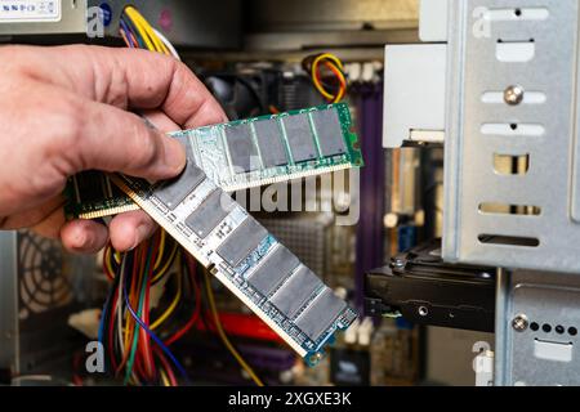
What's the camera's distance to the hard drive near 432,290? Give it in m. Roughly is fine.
0.51 m

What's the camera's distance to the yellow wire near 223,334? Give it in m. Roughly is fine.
0.65 m

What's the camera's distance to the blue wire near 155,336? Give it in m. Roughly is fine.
0.59 m

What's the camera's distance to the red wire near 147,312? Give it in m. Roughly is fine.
0.58 m

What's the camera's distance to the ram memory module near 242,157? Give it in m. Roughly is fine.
0.51 m

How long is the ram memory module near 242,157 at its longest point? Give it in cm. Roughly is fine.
14 cm

